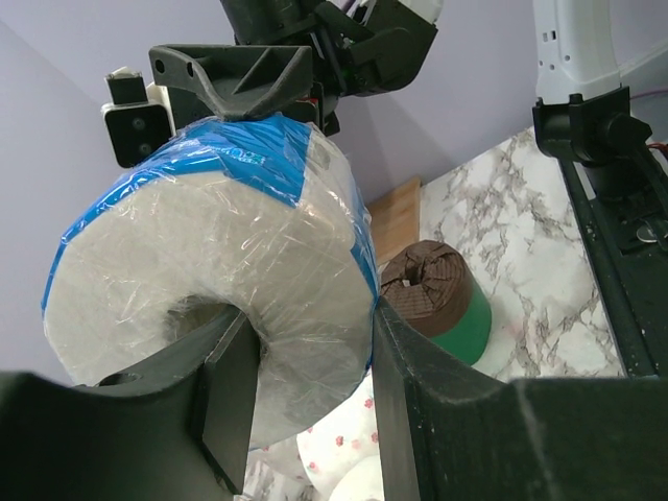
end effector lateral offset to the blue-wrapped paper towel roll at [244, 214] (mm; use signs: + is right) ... -19
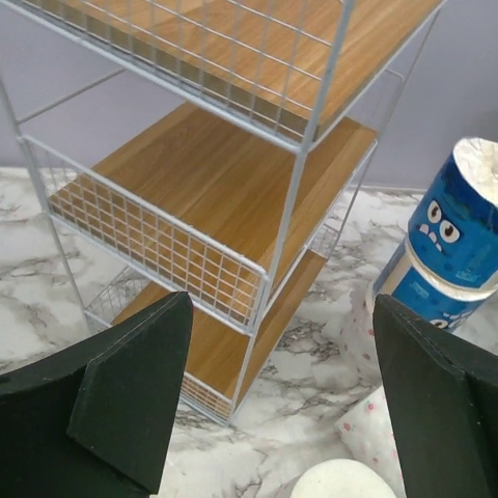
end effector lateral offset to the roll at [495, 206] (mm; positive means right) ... 170
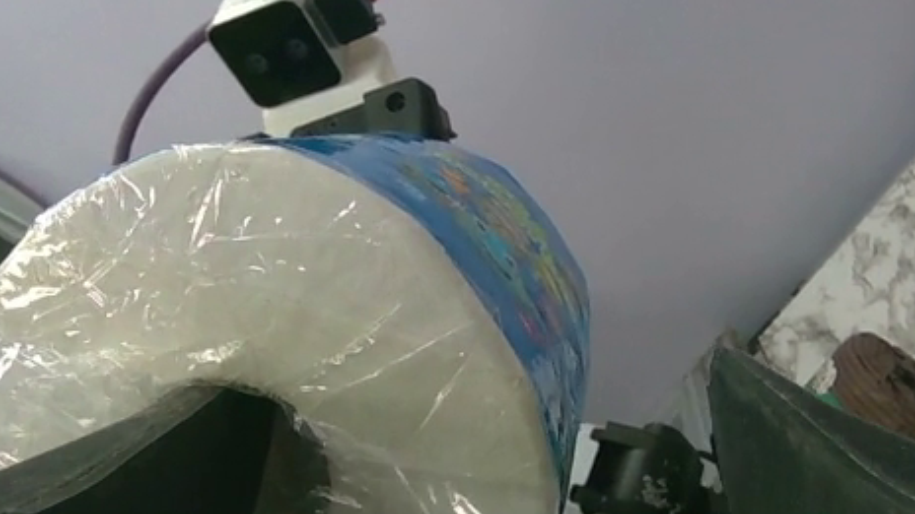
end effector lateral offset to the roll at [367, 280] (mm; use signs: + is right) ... -17
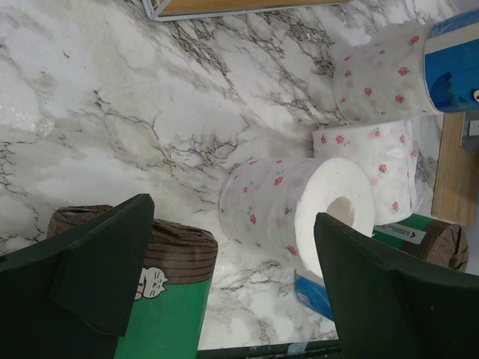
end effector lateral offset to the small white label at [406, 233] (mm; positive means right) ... 231
